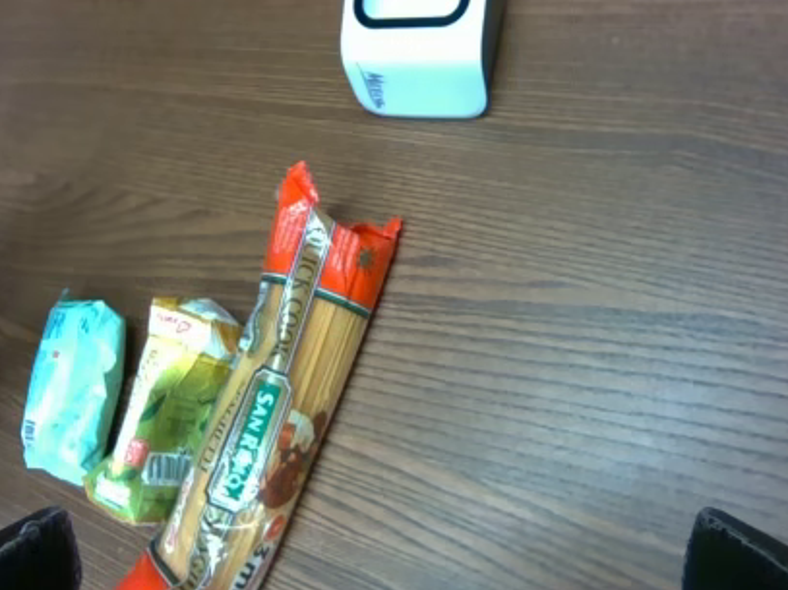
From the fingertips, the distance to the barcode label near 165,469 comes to 311 mm.
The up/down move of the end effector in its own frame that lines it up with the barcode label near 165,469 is 169 mm down.
